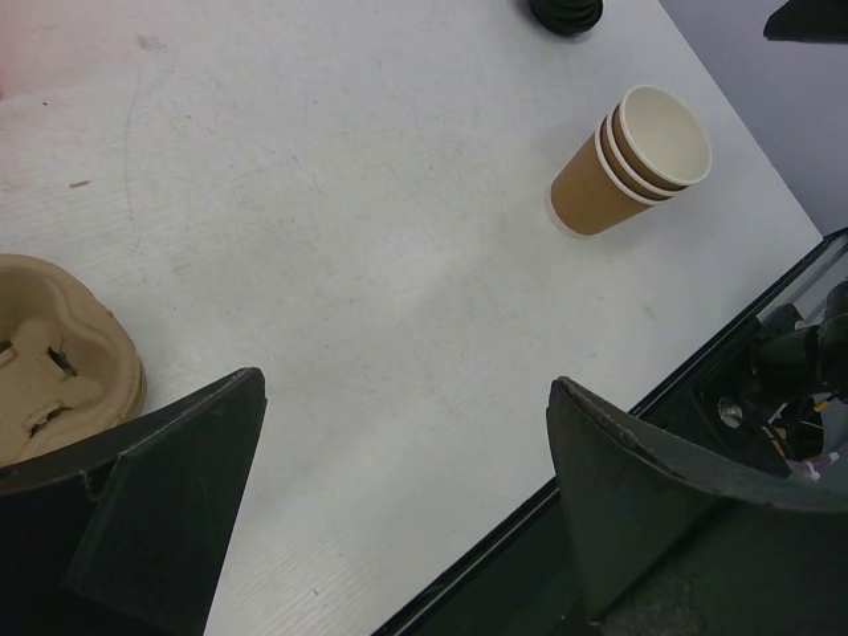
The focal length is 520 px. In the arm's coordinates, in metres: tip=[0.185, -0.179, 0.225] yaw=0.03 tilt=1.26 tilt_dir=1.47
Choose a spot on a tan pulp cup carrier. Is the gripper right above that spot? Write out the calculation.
Tan pulp cup carrier: at (53, 351)
Where the gripper would land: (290, 454)
Offset right in the image ~ -0.135 m
Offset up in the image ~ 0.043 m
Image right, in the arm's axes = (cos(yaw), sin(yaw)) = (cos(0.03), sin(0.03)) = (1.000, 0.030)
Image up, in the arm's axes = (-sin(yaw), cos(yaw)) = (-0.030, 1.000)
Move = offset right * image right + offset up * image up = -0.135 * (1.000, 0.030) + 0.043 * (-0.030, 1.000) = (-0.136, 0.039) m
Target = tip + move = (0.185, -0.179) + (-0.136, 0.039) = (0.049, -0.140) m
Distance to move = sqrt((-0.136)**2 + 0.039**2) = 0.141 m
Lined up (within 0.02 m)? 0.141 >= 0.02, so no
